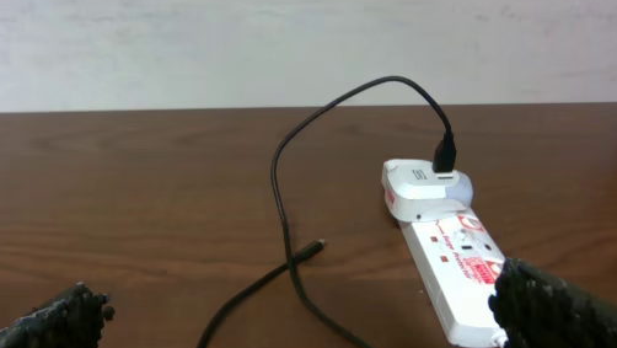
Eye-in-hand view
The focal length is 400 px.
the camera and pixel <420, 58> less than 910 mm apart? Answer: yes
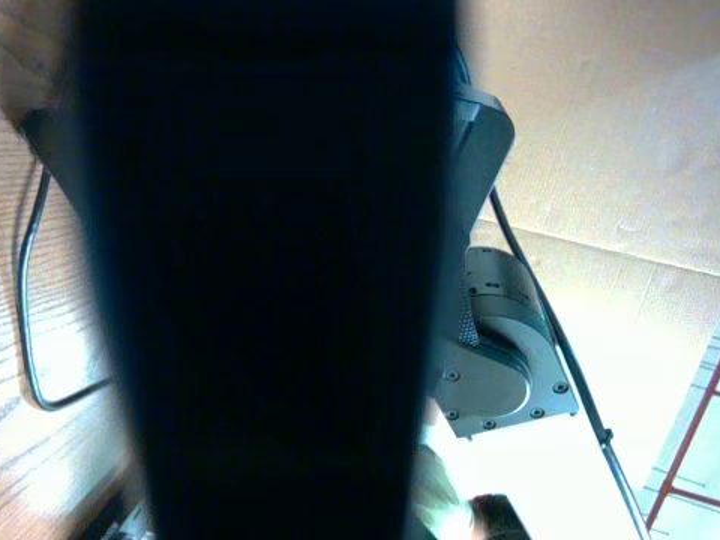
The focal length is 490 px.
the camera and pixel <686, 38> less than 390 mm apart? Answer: no
